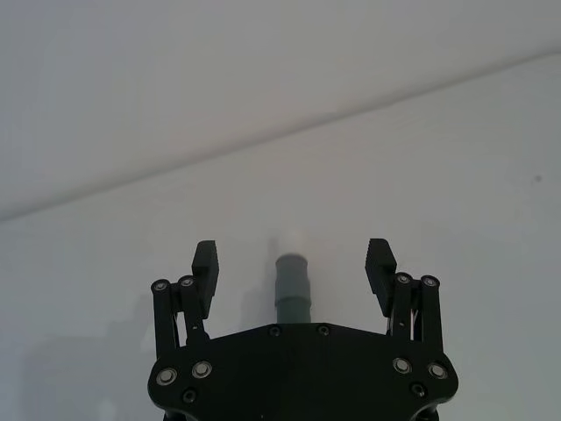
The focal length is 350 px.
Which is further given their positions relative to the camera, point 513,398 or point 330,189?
point 330,189

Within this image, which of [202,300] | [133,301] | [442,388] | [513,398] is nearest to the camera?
[442,388]

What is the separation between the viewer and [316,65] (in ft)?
1.084

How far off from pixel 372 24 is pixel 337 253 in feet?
0.704

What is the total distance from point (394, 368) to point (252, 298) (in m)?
0.186

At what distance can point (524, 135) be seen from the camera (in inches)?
13.18

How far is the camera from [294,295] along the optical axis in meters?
0.246

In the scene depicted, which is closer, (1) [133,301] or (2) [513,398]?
(2) [513,398]

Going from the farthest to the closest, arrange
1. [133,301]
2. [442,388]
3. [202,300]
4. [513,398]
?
[133,301] → [513,398] → [202,300] → [442,388]

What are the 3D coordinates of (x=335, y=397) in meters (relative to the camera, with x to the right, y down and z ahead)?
(0.015, 0.049, 0.091)

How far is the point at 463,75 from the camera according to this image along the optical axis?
1.285ft

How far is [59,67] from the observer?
27.9 centimetres

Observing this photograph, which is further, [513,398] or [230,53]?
[230,53]

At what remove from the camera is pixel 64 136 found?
32.7cm

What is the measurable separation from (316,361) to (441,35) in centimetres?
36.8

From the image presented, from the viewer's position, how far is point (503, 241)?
0.273 m

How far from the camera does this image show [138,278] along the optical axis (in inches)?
12.12

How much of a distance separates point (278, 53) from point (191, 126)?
4.42 inches

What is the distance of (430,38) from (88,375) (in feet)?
1.427

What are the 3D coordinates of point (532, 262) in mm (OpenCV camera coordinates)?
(193, 39, 260)

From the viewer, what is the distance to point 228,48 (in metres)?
0.301

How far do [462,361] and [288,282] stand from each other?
0.413 ft

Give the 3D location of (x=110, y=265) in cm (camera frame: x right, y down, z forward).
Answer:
(-15.8, 5.0, 31.9)
